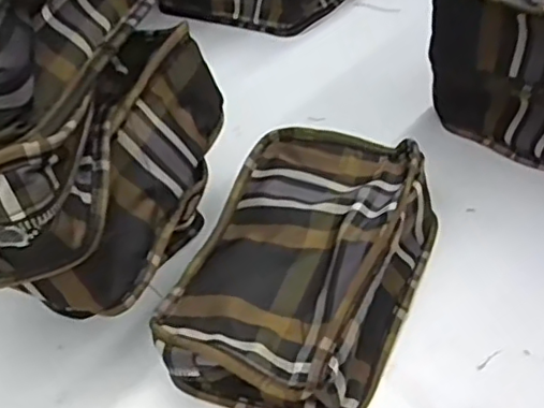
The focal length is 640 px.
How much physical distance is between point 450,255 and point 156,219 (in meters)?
0.192

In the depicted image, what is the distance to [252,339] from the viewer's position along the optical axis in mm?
333

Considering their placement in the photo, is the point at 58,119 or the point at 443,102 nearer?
the point at 58,119

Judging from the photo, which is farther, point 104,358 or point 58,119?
point 104,358

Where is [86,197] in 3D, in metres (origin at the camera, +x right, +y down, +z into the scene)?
(-0.087, -0.002, 0.322)

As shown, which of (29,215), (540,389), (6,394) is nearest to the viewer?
(29,215)

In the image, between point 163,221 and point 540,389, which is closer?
point 540,389

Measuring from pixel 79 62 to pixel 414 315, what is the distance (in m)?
0.229

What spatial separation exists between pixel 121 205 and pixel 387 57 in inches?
17.26

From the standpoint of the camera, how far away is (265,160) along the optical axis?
1.472 ft

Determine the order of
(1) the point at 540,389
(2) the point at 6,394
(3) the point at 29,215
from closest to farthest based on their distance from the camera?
(3) the point at 29,215 → (1) the point at 540,389 → (2) the point at 6,394

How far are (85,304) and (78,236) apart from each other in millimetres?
52

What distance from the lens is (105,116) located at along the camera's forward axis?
0.364m

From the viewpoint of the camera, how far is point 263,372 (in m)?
0.322

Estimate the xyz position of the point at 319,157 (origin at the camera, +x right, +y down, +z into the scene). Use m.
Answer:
(0.033, -0.031, 0.442)

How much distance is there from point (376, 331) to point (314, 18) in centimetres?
44.1

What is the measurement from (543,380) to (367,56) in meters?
0.470

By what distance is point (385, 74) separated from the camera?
715mm

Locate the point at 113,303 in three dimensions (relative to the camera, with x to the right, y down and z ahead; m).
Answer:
(-0.084, 0.054, 0.354)

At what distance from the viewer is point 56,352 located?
418 millimetres

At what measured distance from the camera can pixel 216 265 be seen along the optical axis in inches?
15.56

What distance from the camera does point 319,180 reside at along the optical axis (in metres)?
0.427

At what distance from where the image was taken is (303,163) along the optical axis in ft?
1.451
